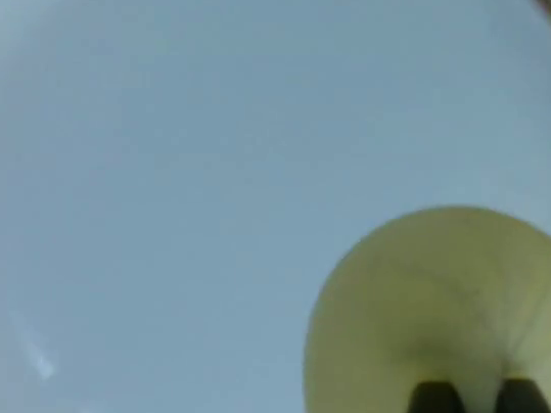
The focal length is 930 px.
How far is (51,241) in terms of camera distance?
1.072ft

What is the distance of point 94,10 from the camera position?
32.0 cm

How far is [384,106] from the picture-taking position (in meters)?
0.30

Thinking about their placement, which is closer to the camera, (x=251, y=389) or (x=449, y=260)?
(x=449, y=260)

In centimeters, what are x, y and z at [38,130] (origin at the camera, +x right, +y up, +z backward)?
(-7.7, 2.5, -32.6)

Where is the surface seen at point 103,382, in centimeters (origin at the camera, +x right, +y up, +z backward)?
(-5.6, -5.9, -32.5)

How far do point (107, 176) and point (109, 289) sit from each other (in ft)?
0.12

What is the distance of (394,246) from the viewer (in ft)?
0.40

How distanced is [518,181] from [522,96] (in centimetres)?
2.7

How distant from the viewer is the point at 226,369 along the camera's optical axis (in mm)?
314

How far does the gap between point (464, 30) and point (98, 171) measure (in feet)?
0.42

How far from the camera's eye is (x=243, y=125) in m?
0.31

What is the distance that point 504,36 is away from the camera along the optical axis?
0.29 m

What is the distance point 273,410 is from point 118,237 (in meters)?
0.08

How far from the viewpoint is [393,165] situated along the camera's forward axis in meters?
0.30

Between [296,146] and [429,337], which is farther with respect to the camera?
[296,146]

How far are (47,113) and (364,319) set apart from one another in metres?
0.22

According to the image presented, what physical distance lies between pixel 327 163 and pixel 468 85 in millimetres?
52

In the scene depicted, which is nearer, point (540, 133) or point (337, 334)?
point (337, 334)

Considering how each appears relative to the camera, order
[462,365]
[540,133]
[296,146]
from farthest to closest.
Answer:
[296,146]
[540,133]
[462,365]

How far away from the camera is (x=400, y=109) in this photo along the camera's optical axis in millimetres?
296

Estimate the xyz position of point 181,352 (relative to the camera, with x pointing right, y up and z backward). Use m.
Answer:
(-0.031, -0.048, -0.318)

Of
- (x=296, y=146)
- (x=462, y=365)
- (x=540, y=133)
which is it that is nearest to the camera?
(x=462, y=365)
